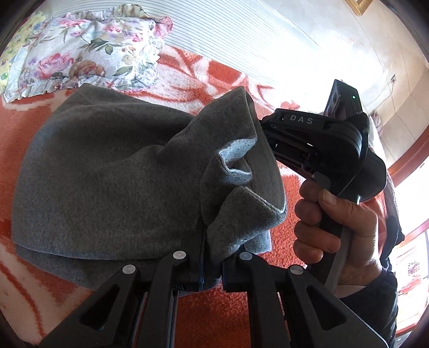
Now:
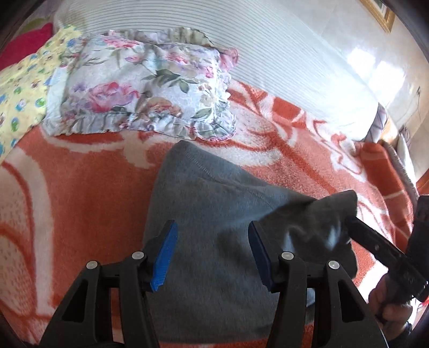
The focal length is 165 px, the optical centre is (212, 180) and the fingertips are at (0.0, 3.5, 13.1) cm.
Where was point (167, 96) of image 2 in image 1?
[93, 59]
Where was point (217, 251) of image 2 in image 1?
[69, 164]
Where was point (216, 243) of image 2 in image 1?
[71, 157]
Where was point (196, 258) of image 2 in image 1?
[48, 165]
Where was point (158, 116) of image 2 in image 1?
[85, 77]
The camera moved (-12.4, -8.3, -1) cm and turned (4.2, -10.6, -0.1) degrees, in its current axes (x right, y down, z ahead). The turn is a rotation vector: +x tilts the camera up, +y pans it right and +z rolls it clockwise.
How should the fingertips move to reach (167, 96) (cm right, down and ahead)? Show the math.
Match in image 1: (93, 59)
Lens distortion: too large to triangulate
Depth: about 28.1 cm
Right of the camera: about -8.6 cm
Down from the camera: about -16.2 cm
From the fingertips = (right, down, depth) - fingertips = (-8.6, -16.2, 28.1) - (0.0, 3.5, 13.1) = (-8.6, -19.7, 15.0) cm
Would closing now pinch that exact spot? no
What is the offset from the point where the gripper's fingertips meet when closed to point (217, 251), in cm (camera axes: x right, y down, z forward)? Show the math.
Match in image 1: (69, 164)
Lens distortion: too large to triangulate
Depth: about 16.4 cm
Right of the camera: about 0.5 cm
Down from the camera: about 7.5 cm
From the fingertips = (right, down, depth) - fingertips = (0.5, 7.5, 16.4) - (0.0, 3.5, 13.1) = (0.5, 4.0, 3.3) cm
Would closing now pinch that exact spot? no
